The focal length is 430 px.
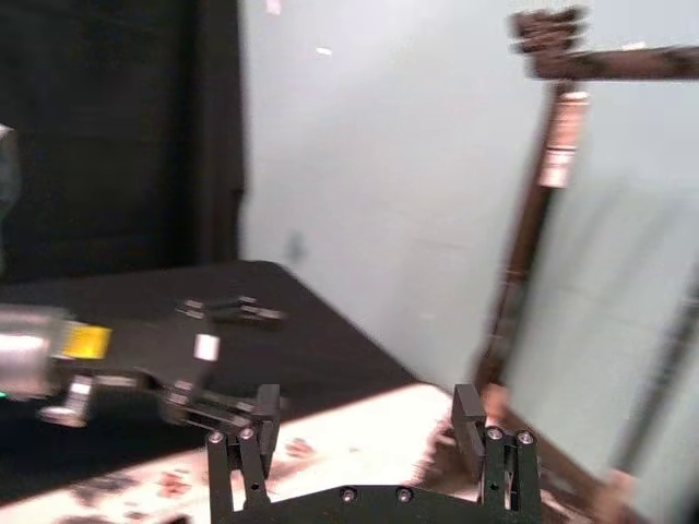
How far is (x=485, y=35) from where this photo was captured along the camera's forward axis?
1.393 feet

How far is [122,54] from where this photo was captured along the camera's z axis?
2.546 ft

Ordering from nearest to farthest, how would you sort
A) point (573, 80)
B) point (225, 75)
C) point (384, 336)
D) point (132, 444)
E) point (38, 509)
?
point (573, 80)
point (38, 509)
point (132, 444)
point (384, 336)
point (225, 75)

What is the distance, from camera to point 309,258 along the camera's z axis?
2.472 ft

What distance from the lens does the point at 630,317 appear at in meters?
0.332

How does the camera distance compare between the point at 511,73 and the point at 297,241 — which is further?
the point at 297,241

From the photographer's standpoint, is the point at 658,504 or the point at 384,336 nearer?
the point at 658,504

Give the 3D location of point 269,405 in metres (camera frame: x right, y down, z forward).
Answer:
(-0.027, 0.050, 0.149)

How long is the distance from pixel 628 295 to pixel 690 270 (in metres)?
0.045

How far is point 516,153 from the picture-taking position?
16.08 inches

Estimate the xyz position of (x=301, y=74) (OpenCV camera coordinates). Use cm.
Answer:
(-7.5, -31.5, 71.8)

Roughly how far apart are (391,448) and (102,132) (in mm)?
753

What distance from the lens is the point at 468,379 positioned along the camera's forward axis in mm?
476

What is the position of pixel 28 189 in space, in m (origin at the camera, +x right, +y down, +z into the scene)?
(-0.551, -0.126, 0.738)

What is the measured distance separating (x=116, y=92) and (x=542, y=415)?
855 mm

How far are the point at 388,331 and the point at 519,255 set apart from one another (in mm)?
328

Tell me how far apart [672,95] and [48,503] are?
545 millimetres

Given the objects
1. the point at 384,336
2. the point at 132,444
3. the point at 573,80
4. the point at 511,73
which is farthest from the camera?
the point at 384,336

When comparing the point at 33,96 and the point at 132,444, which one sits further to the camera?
the point at 33,96

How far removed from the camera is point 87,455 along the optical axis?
0.364 meters

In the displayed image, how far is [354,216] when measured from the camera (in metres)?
0.633

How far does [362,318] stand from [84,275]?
0.583 meters

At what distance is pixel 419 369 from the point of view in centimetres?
54.0
